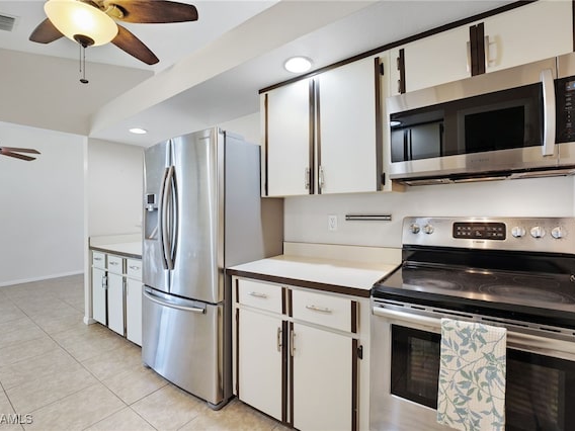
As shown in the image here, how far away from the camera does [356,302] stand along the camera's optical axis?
1.33 m

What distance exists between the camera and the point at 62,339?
112 inches

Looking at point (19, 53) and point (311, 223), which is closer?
point (311, 223)

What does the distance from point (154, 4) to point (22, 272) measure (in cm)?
580

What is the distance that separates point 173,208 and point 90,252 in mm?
2020

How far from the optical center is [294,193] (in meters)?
1.91

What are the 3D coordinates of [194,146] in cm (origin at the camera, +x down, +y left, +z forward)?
(-46, 62, 185)

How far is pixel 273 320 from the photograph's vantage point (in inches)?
63.5

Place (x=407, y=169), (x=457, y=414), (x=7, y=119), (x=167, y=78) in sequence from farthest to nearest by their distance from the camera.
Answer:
(x=7, y=119)
(x=167, y=78)
(x=407, y=169)
(x=457, y=414)

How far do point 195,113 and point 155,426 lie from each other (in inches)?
94.5

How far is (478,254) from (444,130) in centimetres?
70

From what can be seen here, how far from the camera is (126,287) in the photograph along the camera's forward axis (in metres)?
2.70

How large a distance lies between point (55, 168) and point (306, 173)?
19.1ft

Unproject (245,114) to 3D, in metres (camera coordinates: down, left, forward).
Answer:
(-0.97, 0.41, 2.69)

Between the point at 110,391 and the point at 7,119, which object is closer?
the point at 110,391

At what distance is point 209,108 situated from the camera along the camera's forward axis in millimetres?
2462

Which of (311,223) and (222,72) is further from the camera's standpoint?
(311,223)

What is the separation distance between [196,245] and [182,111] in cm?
138

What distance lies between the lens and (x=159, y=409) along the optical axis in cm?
182

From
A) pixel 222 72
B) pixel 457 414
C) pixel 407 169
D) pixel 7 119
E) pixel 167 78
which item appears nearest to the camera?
pixel 457 414

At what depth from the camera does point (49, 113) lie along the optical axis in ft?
10.1

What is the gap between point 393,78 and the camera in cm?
154

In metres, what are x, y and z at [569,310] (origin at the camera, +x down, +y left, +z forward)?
(0.31, -0.92, 0.92)
